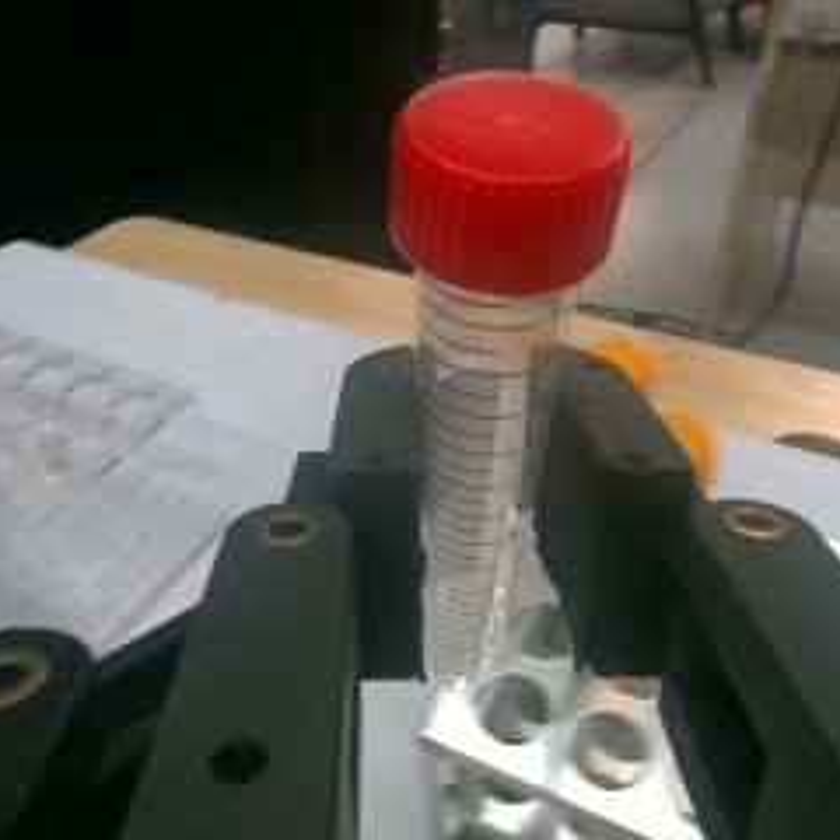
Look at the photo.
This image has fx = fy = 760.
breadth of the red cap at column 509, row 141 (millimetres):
19
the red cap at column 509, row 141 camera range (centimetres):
6.2
